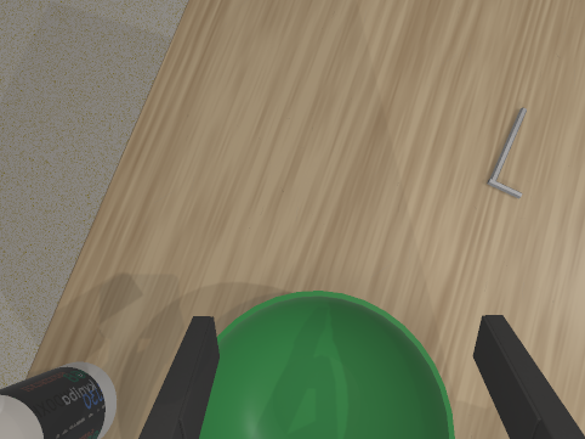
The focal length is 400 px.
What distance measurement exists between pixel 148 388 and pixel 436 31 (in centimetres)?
33.4

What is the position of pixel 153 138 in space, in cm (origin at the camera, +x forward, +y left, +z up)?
(30.5, 10.5, 6.2)

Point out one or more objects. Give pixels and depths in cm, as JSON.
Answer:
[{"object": "bowl", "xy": [323, 401], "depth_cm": 27.1}, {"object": "hex key", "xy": [504, 156], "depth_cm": 28.2}, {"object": "bottle", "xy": [18, 431], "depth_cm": 20.1}]

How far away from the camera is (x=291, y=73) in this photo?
0.304 metres

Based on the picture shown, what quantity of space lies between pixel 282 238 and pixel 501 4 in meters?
0.251

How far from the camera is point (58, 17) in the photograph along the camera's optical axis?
1.087m

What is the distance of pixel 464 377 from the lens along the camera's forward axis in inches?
10.67

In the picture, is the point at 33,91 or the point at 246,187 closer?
the point at 246,187

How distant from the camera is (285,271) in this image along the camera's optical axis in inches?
11.29

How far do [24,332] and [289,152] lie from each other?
98.6 cm

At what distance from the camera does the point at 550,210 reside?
0.280m

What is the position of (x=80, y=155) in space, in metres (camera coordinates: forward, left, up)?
(1.035, 0.537, 0.165)

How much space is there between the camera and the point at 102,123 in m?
1.042

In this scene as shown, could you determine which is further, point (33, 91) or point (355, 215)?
point (33, 91)

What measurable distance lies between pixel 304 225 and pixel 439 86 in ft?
0.483

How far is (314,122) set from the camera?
11.75 inches

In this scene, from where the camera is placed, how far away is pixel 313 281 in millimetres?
285
